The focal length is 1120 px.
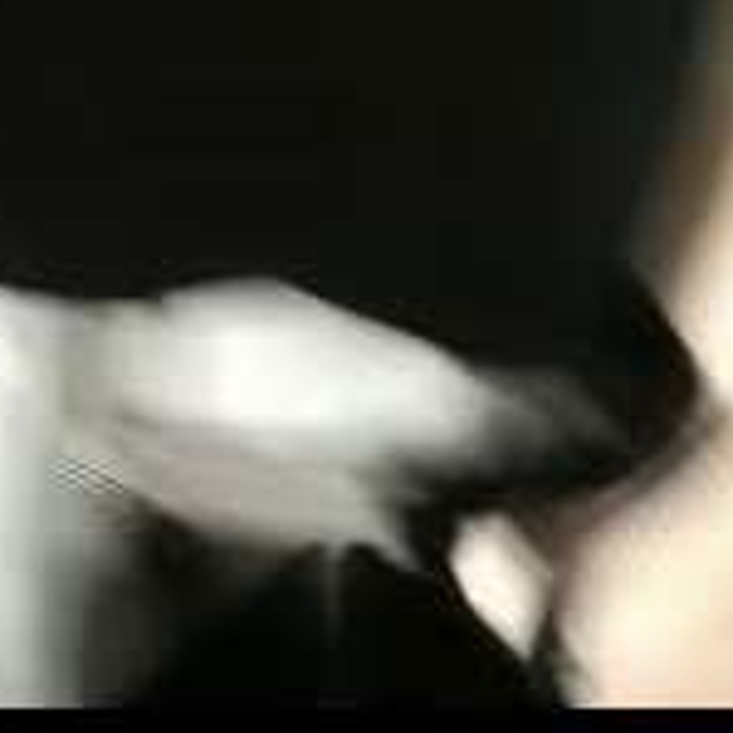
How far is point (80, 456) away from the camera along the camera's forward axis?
1.190ft

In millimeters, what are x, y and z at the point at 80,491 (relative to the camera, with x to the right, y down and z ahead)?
(-95, 41, 369)

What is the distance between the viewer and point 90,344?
0.342 meters

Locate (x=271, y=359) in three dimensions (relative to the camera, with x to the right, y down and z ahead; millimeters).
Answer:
(-30, -2, 348)

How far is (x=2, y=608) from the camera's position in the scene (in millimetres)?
388

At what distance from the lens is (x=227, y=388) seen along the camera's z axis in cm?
35.3

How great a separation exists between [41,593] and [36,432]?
6.7cm

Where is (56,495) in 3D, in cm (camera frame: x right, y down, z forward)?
(-10.3, 4.3, 36.9)

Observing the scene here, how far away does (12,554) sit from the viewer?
14.89 inches

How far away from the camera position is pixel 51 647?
40.0 cm

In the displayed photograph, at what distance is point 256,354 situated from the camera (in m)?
0.347

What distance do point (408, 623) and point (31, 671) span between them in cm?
28.7

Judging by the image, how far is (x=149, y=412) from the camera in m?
0.356

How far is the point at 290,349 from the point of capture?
0.347 m
